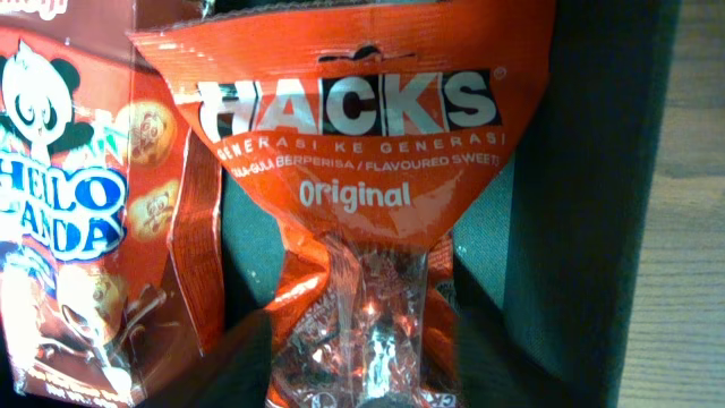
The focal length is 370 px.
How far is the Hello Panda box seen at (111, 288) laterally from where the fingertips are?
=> 7.7 centimeters to the left
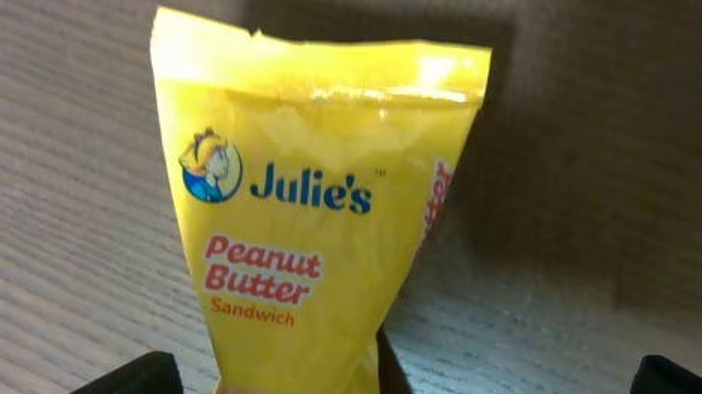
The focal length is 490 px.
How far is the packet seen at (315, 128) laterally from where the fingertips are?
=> 1.5 centimeters to the left
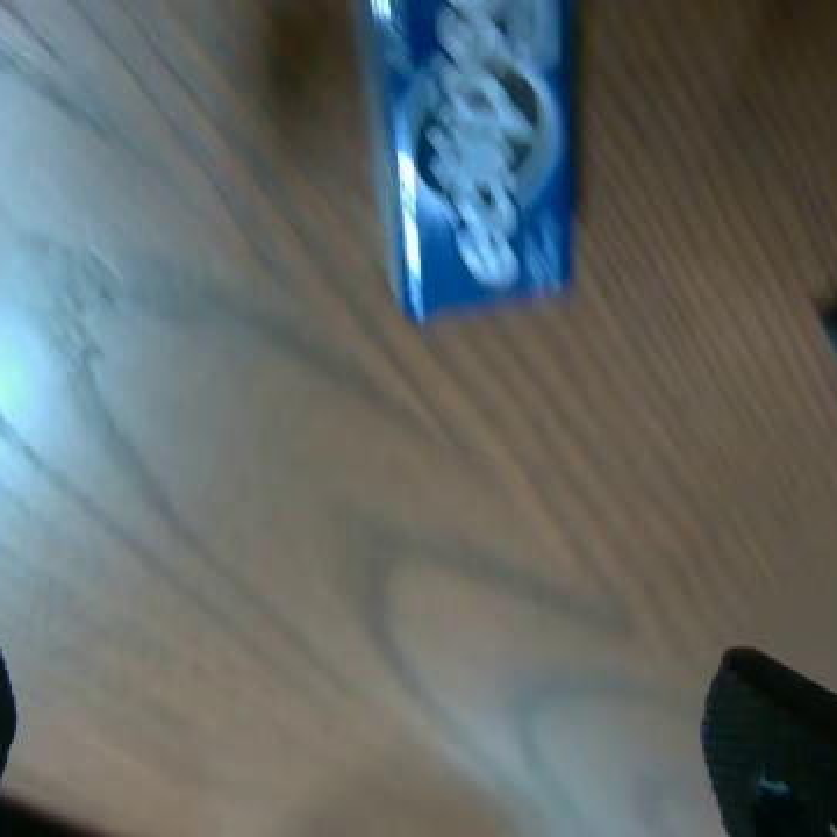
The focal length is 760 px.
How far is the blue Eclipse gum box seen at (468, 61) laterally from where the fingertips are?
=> 2.1 centimeters to the right
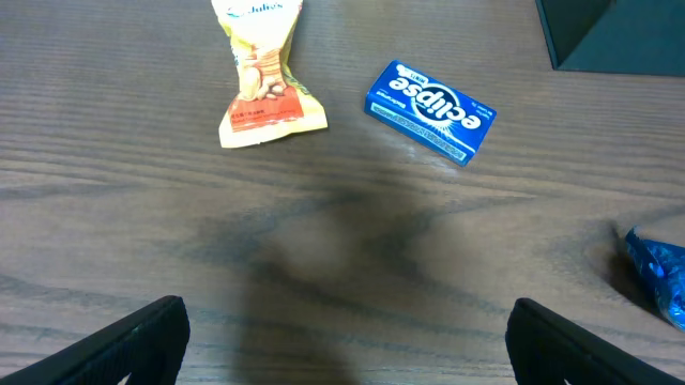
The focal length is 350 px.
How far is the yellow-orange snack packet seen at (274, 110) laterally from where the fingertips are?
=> 4.2 centimeters to the left
